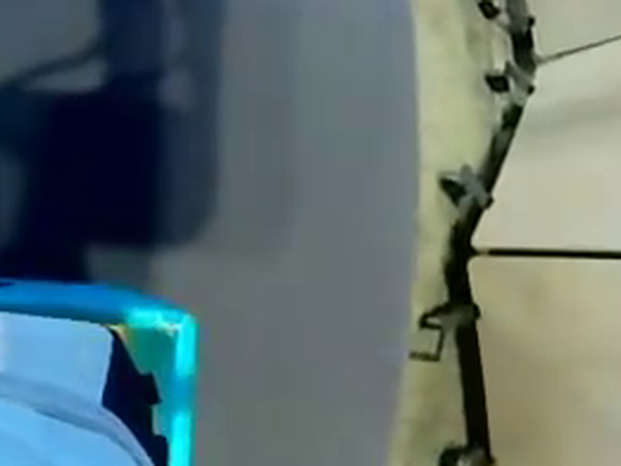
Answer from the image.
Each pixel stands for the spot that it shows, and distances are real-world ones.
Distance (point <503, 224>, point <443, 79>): 0.49 m
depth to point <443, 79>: 1.50 m
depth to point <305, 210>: 0.39 m
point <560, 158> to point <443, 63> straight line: 0.47 m
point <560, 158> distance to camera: 1.28 m
